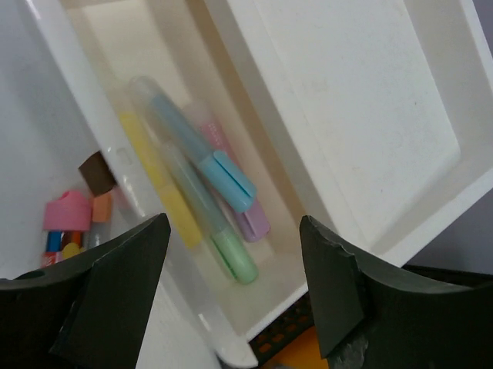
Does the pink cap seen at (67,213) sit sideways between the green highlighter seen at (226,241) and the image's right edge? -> No
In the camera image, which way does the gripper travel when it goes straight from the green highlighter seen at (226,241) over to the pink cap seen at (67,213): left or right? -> Left
